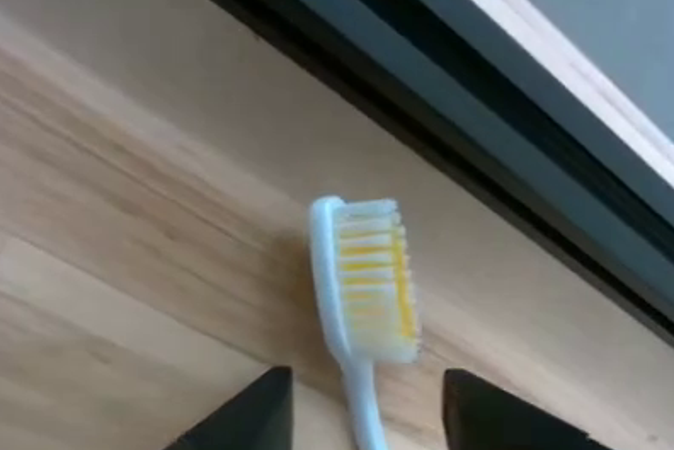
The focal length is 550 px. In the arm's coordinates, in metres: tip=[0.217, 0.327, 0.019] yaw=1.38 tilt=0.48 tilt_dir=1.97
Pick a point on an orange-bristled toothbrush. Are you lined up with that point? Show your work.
Orange-bristled toothbrush: pixel (368, 360)
Where the gripper would land: (364, 387)
Error right in the image: about -0.002 m
Error up in the image: about 0.007 m
Image right, in the arm's axes = (cos(yaw), sin(yaw)) = (cos(1.38), sin(1.38)) = (0.190, 0.982)
Image up, in the arm's axes = (-sin(yaw), cos(yaw)) = (-0.982, 0.190)
Move = error right * image right + error up * image up = -0.002 * (0.190, 0.982) + 0.007 * (-0.982, 0.190) = (-0.007, -0.001) m
New position = tip + move = (0.217, 0.327) + (-0.007, -0.001) = (0.210, 0.326) m
Length of the move = sqrt((-0.007)^2 + (-0.001)^2) = 0.007 m
Lined up (within 0.02 m)? 0.007 < 0.02, so yes
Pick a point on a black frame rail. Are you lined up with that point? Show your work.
Black frame rail: pixel (484, 118)
Where the gripper would land: (364, 387)
Error right in the image: about 0.017 m
Error up in the image: about 0.051 m
Image right, in the arm's axes = (cos(yaw), sin(yaw)) = (cos(1.38), sin(1.38)) = (0.190, 0.982)
Image up, in the arm's axes = (-sin(yaw), cos(yaw)) = (-0.982, 0.190)
Move = error right * image right + error up * image up = 0.017 * (0.190, 0.982) + 0.051 * (-0.982, 0.190) = (-0.047, 0.026) m
New position = tip + move = (0.217, 0.327) + (-0.047, 0.026) = (0.170, 0.353) m
Length of the move = sqrt((-0.047)^2 + 0.026^2) = 0.054 m
Lined up (within 0.02 m)? 0.054 >= 0.02, so no
